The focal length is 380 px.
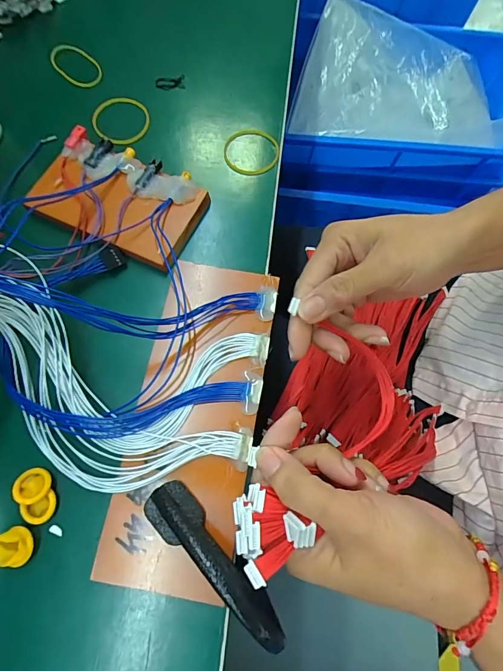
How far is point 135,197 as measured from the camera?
0.940ft

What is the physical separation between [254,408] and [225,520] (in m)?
0.088

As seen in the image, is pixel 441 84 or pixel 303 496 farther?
pixel 441 84

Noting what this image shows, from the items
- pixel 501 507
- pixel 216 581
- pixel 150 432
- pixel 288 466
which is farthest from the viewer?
pixel 501 507

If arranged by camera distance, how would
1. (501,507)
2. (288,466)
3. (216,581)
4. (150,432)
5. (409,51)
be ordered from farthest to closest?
(409,51) → (501,507) → (150,432) → (288,466) → (216,581)

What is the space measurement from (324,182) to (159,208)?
54.0 cm

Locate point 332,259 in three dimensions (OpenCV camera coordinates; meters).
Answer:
(0.055, -0.051, 0.259)

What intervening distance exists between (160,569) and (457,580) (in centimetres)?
15.1

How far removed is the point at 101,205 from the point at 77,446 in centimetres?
17.2

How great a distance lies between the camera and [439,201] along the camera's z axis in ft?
2.415

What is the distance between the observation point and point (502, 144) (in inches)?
24.44

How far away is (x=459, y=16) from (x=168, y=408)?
3.986 feet

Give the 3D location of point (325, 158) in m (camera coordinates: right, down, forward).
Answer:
(0.129, -0.309, 0.668)

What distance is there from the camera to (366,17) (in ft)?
2.217

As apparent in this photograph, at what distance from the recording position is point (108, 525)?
21.4cm

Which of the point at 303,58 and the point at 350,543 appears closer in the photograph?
the point at 350,543

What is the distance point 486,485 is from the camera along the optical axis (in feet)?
1.009

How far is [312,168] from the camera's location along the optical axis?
70.4 cm

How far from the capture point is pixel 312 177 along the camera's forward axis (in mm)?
725

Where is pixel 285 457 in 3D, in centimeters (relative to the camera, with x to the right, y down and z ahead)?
(1.9, 6.9, 21.5)

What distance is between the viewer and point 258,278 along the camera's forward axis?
26.7 centimetres

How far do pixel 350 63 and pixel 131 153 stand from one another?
1.841ft

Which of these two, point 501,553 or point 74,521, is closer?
point 74,521
